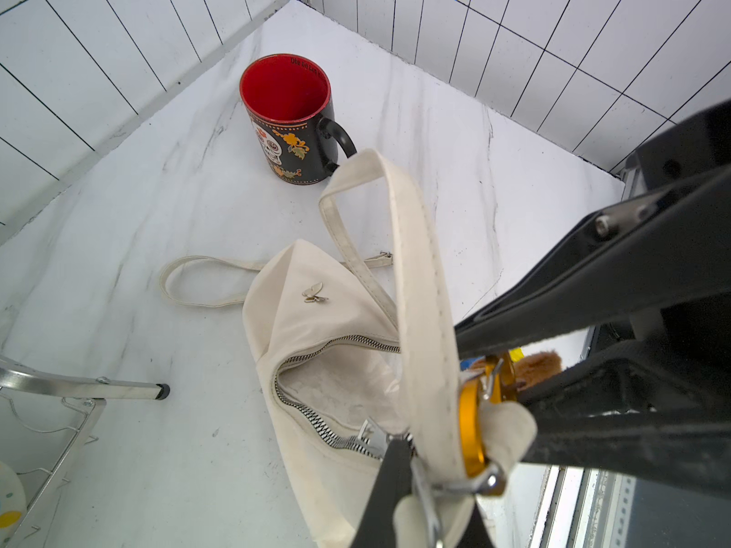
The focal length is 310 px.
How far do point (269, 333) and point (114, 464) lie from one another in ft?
0.643

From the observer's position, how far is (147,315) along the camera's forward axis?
0.394m

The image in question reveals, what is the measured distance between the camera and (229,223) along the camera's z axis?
0.434m

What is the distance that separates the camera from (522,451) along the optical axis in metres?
0.072

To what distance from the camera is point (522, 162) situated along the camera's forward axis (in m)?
0.484

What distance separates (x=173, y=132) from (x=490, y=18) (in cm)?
50.0

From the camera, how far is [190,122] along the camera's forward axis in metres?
0.487

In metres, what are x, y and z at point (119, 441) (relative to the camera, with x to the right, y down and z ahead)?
(-0.244, 0.159, 0.352)

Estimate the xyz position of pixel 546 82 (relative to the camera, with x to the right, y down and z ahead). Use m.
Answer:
(0.304, -0.301, 0.477)

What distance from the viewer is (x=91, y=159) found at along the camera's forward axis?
46.1 cm

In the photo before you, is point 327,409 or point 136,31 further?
point 136,31

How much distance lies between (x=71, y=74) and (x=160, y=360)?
1.110ft

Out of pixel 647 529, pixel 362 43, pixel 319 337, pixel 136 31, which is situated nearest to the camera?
pixel 319 337

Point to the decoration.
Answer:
[542, 364]

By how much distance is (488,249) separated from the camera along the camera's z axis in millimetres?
430

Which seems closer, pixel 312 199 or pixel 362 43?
pixel 312 199

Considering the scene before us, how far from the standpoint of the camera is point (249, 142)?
0.479 meters

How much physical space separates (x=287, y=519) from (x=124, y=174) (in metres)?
0.443
